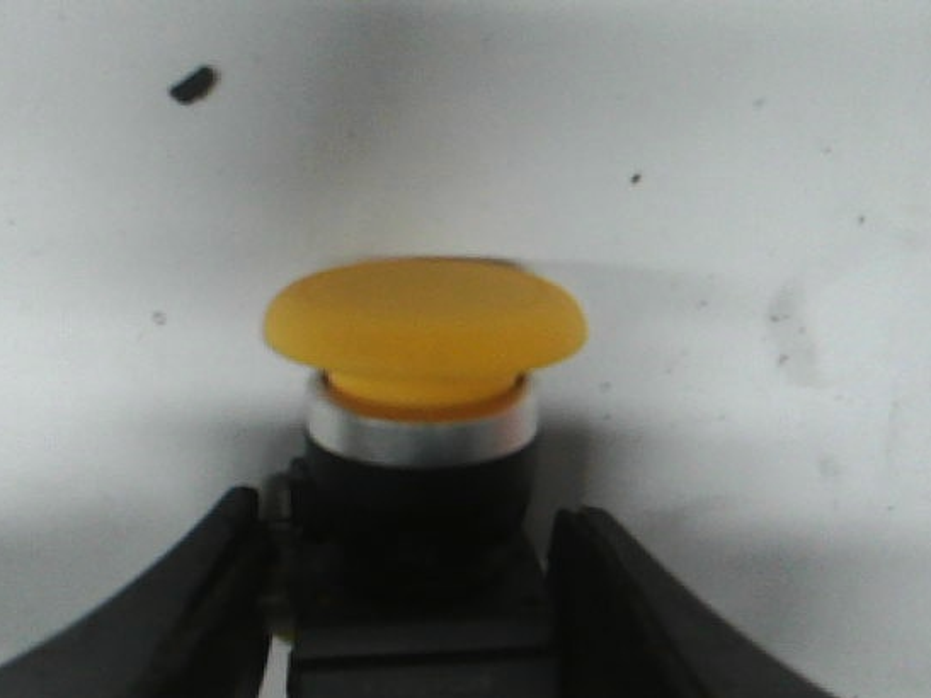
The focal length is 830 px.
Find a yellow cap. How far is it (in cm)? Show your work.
Pixel: (412, 336)
Edge pixels: (266, 337), (584, 337)
Apparent size = 584 − 266 = 318 px
Real size ≈ 4.2 cm
Distance from the camera = focal length × real size / apparent size = 830 × 4.2 / 318 = 11.0 cm
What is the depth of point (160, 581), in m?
0.09
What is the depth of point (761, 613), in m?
0.13
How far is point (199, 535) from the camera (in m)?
0.10
